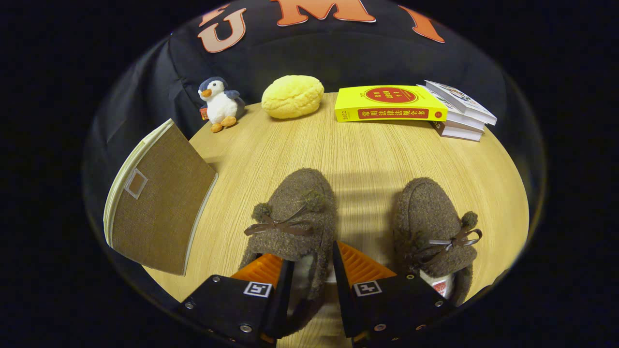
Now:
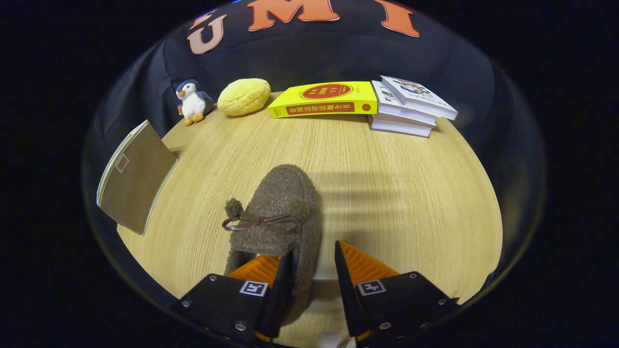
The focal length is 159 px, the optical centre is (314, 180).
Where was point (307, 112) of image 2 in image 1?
[381, 116]
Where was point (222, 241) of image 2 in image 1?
hidden
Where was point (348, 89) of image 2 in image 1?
[411, 94]
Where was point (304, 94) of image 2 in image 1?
[369, 96]
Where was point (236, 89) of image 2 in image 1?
[289, 86]
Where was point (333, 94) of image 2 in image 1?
[403, 99]
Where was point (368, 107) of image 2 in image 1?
[440, 114]
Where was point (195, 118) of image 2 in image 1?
[226, 122]
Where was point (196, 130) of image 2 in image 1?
[230, 137]
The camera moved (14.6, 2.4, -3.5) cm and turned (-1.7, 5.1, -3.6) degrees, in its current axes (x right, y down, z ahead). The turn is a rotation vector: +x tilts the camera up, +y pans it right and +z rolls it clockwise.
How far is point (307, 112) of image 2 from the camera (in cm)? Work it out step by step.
In image 1: (381, 116)
Lens distortion: too large to triangulate
Depth by eye ≈ 34.5 cm
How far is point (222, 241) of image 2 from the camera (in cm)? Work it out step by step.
In image 1: hidden, so can't triangulate
Depth by eye ≈ 19.1 cm
